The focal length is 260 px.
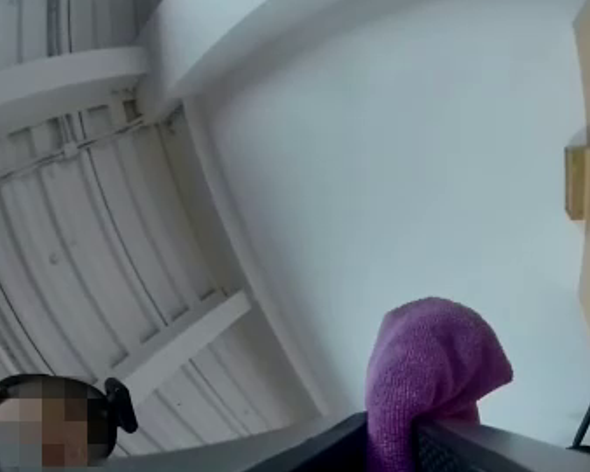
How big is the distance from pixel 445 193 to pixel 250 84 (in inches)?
40.01

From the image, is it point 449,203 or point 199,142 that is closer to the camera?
point 449,203

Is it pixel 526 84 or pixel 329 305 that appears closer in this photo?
pixel 526 84

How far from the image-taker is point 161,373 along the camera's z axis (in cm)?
136.3

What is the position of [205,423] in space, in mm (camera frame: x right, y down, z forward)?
(-720, 1242, 1650)

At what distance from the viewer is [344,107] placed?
100.2 centimetres

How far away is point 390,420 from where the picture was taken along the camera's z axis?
0.077 m

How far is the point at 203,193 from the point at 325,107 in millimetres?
875

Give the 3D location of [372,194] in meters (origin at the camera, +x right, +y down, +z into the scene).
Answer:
(0.305, -0.174, 1.057)

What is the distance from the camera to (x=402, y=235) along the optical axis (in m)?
1.032

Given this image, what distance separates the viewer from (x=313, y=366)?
1.871m

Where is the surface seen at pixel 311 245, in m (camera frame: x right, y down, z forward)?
(0.082, 0.048, 1.381)

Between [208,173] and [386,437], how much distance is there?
5.306 feet

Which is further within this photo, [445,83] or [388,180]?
[388,180]

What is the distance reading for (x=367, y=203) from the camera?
108.7 centimetres

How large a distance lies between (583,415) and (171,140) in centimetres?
285.3

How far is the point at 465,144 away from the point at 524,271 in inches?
20.92

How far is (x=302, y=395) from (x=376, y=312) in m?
1.229

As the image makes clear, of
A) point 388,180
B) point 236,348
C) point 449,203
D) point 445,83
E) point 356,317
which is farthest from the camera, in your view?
point 236,348

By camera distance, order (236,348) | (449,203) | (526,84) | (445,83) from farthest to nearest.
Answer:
1. (236,348)
2. (449,203)
3. (445,83)
4. (526,84)

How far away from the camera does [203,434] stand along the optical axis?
5.309 ft

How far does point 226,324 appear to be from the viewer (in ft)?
5.466

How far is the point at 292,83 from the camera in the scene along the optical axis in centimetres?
111.5
